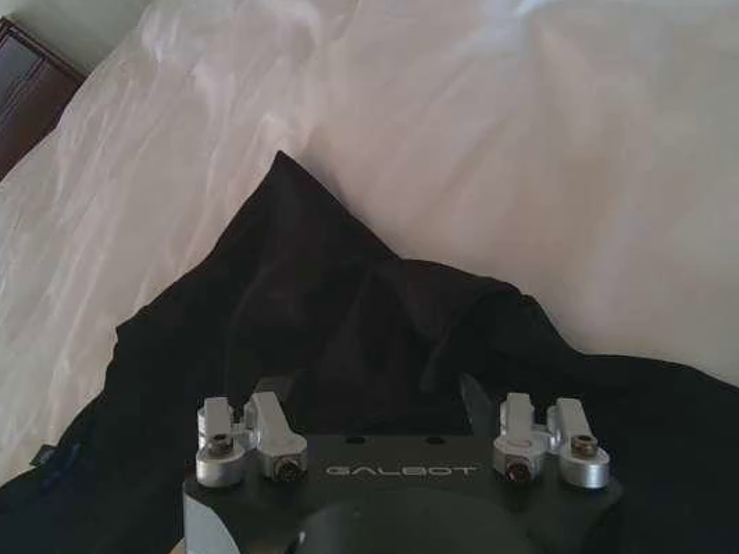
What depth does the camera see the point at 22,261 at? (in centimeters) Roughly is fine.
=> About 75 centimeters
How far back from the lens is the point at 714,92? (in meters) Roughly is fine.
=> About 0.20 meters
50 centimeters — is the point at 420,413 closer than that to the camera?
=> Yes
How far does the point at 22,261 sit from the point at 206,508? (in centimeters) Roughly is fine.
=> About 78 centimeters
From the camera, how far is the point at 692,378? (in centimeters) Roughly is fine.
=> About 17 centimeters
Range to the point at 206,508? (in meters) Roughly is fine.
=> About 0.11 meters
